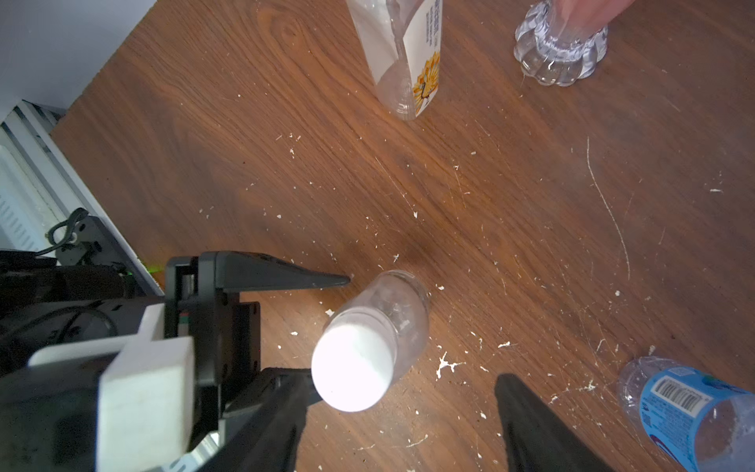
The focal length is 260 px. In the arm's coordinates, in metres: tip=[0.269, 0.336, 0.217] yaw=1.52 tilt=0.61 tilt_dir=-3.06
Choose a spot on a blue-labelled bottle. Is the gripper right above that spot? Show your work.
Blue-labelled bottle: at (694, 408)
Going straight down, the gripper lands at: (408, 314)
Error right in the image ≈ 0.206 m
Error up in the image ≈ -0.049 m
Image right, in the arm's axes = (cos(yaw), sin(yaw)) = (cos(1.52), sin(1.52)) = (0.051, 0.999)
Image up, in the arm's axes = (-sin(yaw), cos(yaw)) = (-0.999, 0.051)
Move = error right × image right + error up × image up = 0.206 × (0.051, 0.999) + (-0.049) × (-0.999, 0.051) = (0.059, 0.203) m
Target = tip + move = (0.269, 0.336) + (0.059, 0.203) = (0.328, 0.539) m
Length of the move = √(0.059² + 0.203²) = 0.211 m
Lined up (within 0.02 m)? 0.211 ≥ 0.02, so no
